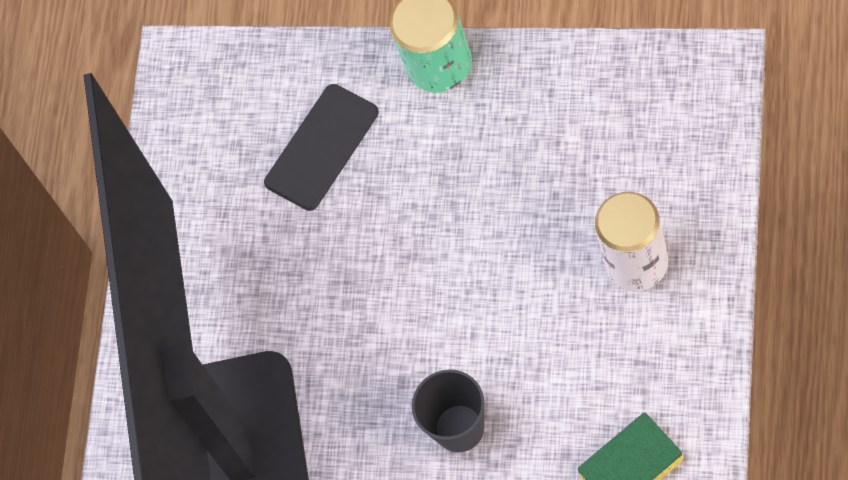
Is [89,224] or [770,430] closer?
[770,430]

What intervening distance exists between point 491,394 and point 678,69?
0.416 m

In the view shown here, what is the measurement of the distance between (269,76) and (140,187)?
372mm

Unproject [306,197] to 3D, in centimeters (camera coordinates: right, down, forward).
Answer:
(-12.7, -4.6, 294.9)

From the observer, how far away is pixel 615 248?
2750mm

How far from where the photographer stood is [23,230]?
3.507m

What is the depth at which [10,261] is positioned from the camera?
3.459 m

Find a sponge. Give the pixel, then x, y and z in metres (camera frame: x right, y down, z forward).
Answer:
(634, 454), at (0.214, 0.218, 2.765)

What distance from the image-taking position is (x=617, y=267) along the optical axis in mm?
2799

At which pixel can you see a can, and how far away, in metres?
(631,241), 2.747 metres

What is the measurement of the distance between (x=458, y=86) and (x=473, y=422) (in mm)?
389

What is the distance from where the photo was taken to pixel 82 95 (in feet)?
12.787

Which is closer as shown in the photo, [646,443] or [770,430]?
[646,443]

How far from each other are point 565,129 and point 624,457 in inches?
15.19

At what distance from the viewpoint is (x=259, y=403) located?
2.867 m

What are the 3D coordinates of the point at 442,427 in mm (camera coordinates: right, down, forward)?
(19, 195, 2831)

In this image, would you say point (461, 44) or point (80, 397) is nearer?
point (461, 44)

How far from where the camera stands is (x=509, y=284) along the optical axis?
9.457ft

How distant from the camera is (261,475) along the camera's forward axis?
2.836 meters
